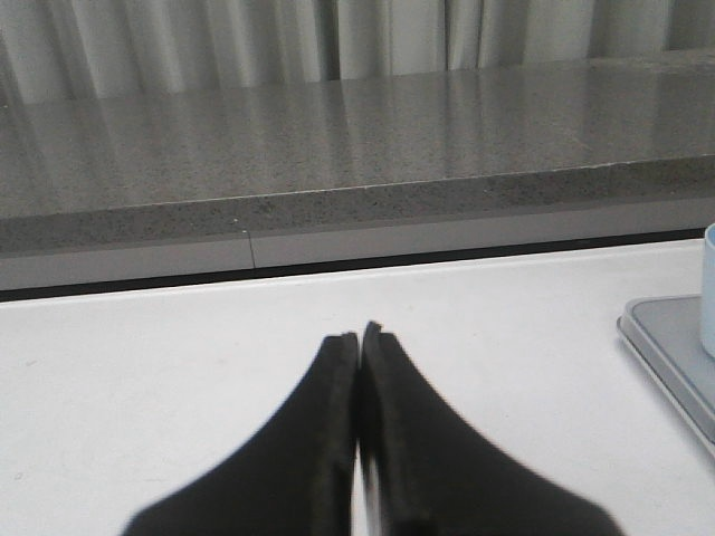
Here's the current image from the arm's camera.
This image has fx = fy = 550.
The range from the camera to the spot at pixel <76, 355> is 0.486 m.
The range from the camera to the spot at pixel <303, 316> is 0.517 m.
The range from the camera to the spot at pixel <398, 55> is 1.104 m.
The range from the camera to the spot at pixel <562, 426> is 0.374 m.
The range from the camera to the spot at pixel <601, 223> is 0.591 m.
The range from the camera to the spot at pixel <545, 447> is 0.359 m.
